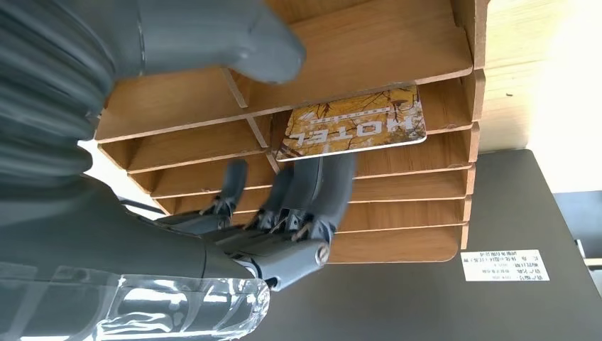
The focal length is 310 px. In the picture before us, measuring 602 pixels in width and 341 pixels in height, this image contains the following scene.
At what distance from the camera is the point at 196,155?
0.177m

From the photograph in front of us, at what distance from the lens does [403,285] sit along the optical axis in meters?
0.294

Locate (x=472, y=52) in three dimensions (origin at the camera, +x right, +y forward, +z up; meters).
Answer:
(0.063, 0.112, 0.045)

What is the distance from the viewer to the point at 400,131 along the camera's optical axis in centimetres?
10.7

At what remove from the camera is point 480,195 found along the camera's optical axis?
0.322 metres

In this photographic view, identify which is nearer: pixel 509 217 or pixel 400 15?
pixel 400 15

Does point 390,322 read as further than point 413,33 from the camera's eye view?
Yes

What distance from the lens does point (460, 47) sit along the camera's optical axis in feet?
0.382

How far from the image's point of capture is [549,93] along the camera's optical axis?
258mm

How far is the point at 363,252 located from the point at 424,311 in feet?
0.364

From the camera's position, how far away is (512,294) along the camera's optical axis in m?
0.256

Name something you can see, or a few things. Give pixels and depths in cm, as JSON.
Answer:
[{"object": "rack", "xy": [397, 42], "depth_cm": 12.7}, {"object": "gold hotel key card", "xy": [351, 123], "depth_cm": 11.9}]

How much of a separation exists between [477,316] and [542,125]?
0.653ft

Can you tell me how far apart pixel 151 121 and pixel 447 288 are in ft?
0.909

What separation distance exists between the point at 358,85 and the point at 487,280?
0.241m

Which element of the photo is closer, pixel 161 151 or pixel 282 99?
pixel 282 99

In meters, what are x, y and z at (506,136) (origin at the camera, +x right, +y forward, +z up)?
(0.221, 0.325, 0.040)

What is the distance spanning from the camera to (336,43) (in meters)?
0.138
